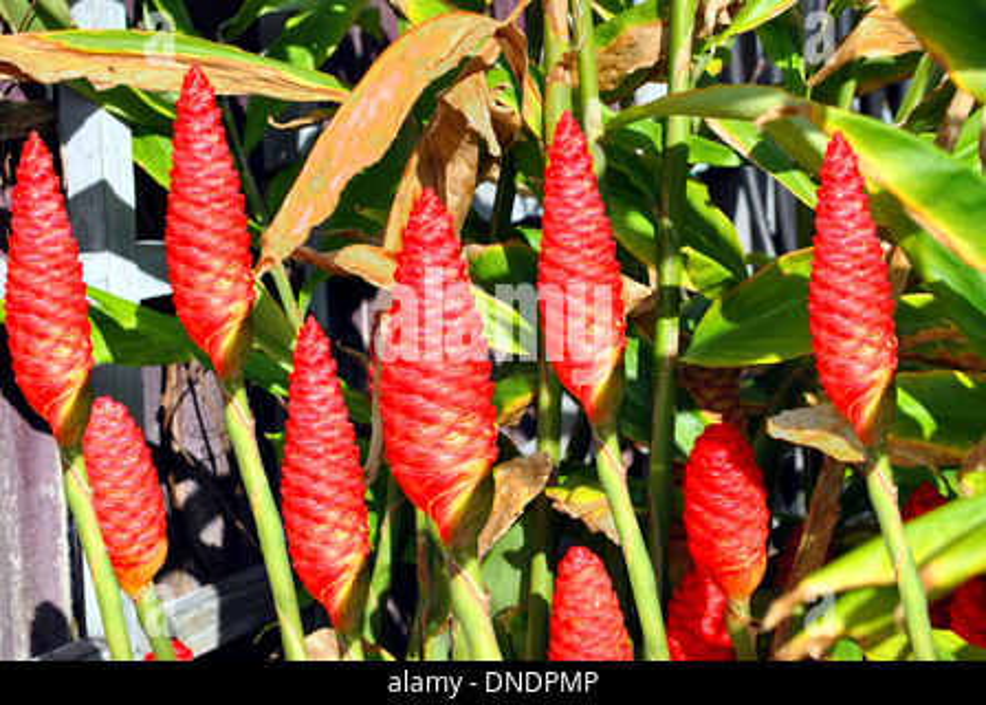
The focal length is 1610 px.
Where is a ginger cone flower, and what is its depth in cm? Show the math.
Position in the image: (223, 309)
Opposite edges: (192, 67), (289, 657)
Span in pixels = sqrt((289 - 192)^2 + (657 - 67)^2) = 598 px
True span ≈ 20.6 cm
Depth = focal length * true span / span in pixels = 1610 * 20.6 / 598 = 55.5 cm
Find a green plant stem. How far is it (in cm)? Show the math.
Position in the image: (544, 516)
Opposite edges: (538, 659), (542, 344)
Span in pixels = sqrt((542 - 538)^2 + (659 - 344)^2) = 315 px
True span ≈ 13.6 cm
Depth = focal length * true span / span in pixels = 1610 * 13.6 / 315 = 69.5 cm
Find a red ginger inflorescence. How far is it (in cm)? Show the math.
Position in the image: (439, 377)
Opposite edges: (425, 192), (452, 540)
Span in pixels = sqrt((452 - 425)^2 + (540 - 192)^2) = 349 px
True span ≈ 10.8 cm
Depth = focal length * true span / span in pixels = 1610 * 10.8 / 349 = 49.8 cm
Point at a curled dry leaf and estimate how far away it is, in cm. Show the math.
Position in the image: (379, 117)
Opposite edges: (258, 272), (476, 16)
Span in pixels = sqrt((476 - 258)^2 + (272 - 16)^2) = 336 px
True span ≈ 12.2 cm
Depth = focal length * true span / span in pixels = 1610 * 12.2 / 336 = 58.5 cm
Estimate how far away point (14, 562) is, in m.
0.897
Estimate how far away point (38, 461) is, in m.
0.904
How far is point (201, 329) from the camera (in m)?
0.561
